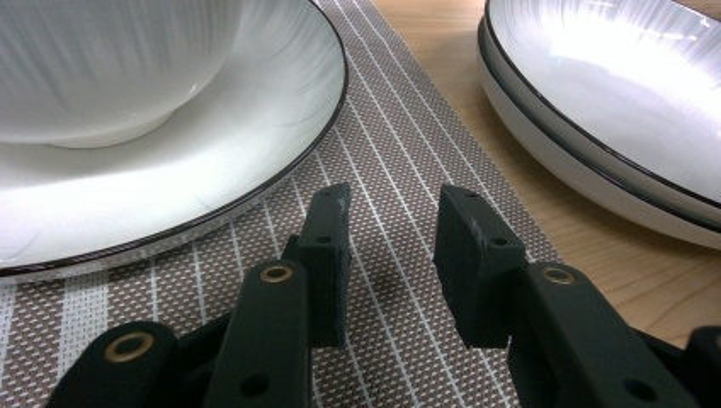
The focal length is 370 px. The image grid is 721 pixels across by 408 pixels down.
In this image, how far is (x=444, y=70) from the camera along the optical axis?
8.21 inches

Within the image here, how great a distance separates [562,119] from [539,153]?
2.2cm

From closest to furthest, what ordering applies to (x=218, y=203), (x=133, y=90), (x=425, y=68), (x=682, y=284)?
1. (x=133, y=90)
2. (x=218, y=203)
3. (x=682, y=284)
4. (x=425, y=68)

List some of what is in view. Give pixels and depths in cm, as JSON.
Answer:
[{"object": "bowl", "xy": [102, 68], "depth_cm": 8.4}]

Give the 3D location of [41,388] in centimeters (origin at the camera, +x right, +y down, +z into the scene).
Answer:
(-8.0, 4.6, 9.2)

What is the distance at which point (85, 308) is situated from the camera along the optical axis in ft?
0.342

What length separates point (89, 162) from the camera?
125mm

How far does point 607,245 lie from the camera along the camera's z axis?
0.489ft

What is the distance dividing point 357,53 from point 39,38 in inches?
6.11

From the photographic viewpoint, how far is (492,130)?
182 mm

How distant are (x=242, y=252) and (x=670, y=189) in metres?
0.137

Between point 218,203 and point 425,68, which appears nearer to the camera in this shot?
point 218,203

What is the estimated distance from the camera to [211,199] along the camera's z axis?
12.1cm

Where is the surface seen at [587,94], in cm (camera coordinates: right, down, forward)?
(12.3, -6.0, 19.9)

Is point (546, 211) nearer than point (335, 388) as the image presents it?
No

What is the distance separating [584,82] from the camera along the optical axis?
206 millimetres

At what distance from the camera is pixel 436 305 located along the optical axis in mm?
122

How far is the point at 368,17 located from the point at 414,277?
0.177 m
